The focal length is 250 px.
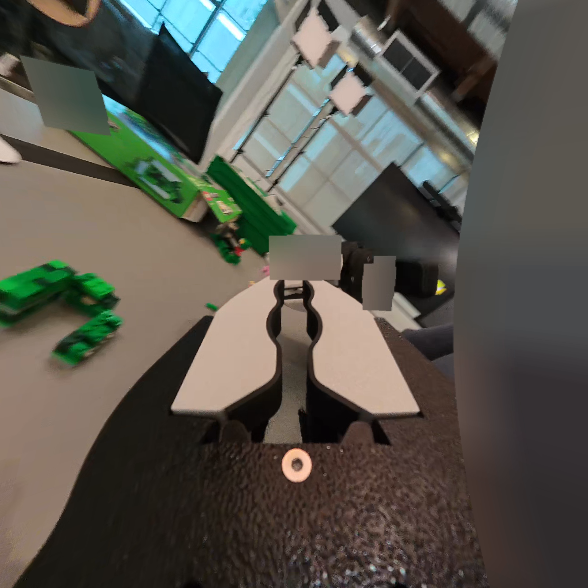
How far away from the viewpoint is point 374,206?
2.820m

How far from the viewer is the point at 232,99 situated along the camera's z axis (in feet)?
11.988

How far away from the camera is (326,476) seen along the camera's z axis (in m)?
0.048

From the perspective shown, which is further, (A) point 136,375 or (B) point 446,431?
(A) point 136,375

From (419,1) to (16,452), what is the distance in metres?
4.342

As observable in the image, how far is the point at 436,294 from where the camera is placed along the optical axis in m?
2.967

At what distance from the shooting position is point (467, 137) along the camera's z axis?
299.7 centimetres

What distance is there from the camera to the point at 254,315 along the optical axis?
9.5cm

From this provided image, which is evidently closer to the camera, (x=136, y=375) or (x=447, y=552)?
(x=447, y=552)

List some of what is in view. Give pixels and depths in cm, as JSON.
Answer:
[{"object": "green lego build", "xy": [46, 283], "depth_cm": 17.2}, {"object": "grey table", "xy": [95, 254], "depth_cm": 27.1}]

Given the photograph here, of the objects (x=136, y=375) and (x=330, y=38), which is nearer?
(x=136, y=375)

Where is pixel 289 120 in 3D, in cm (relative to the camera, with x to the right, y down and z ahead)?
(-6.8, -283.7, 404.1)

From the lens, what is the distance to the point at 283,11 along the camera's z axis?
3243mm

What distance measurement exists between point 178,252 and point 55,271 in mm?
229

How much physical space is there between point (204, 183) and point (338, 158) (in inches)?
163.31

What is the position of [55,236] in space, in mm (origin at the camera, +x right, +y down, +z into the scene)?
(-241, -58, 249)

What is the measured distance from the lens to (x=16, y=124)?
1.129 feet

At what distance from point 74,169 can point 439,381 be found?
515 mm
